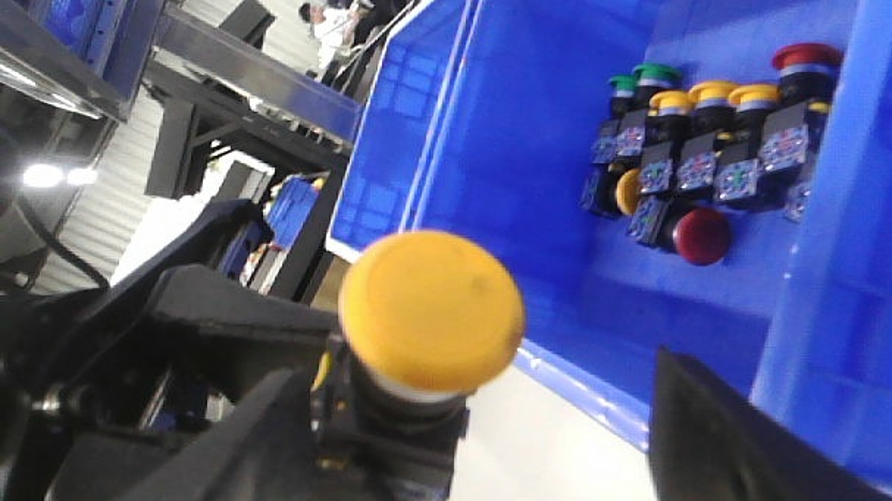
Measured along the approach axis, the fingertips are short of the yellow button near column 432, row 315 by 1.3 inches.
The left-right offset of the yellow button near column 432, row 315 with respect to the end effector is 0.4 inches left.
